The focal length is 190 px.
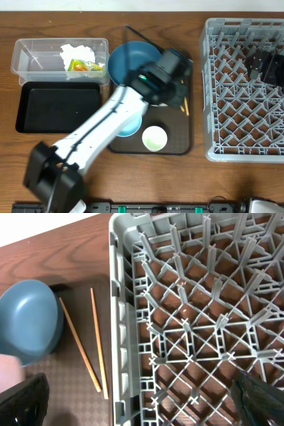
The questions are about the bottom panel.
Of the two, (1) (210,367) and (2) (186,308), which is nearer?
(1) (210,367)

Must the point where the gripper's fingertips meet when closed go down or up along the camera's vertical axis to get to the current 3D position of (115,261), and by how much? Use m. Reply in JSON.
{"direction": "up", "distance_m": 0.134}

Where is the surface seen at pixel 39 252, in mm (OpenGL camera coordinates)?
(-286, 187, -524)

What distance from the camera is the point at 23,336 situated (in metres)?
0.47

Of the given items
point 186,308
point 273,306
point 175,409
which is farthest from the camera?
point 186,308

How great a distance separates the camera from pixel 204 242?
1.161 ft

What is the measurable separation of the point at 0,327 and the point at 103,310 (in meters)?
0.27

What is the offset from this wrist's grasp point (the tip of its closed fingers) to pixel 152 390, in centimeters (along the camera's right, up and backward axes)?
(2.1, -9.2, -24.9)

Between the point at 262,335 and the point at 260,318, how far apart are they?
0.06 m

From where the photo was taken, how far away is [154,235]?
1.325 feet

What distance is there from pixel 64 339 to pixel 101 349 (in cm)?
10.0

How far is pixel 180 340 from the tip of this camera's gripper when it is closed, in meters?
0.26

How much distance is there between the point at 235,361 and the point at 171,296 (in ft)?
0.52

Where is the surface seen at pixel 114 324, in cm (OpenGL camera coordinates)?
(-4.3, -0.7, -29.9)

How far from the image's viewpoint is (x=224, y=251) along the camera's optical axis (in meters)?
0.35

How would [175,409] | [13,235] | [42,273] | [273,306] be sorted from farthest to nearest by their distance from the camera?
[13,235] → [42,273] → [175,409] → [273,306]

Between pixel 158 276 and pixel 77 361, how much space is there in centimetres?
24.9

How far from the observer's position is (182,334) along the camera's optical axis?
1.152 ft

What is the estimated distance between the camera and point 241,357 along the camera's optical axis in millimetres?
312

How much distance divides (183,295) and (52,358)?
325 millimetres

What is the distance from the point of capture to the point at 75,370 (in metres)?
0.41

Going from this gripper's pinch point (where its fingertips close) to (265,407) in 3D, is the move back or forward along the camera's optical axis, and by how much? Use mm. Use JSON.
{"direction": "back", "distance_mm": 19}

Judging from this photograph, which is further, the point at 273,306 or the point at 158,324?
the point at 158,324

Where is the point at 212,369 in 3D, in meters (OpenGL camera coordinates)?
(0.119, -0.084, -0.326)

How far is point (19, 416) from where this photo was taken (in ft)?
0.23

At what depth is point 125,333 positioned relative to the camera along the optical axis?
1.075ft

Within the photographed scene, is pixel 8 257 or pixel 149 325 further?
pixel 8 257
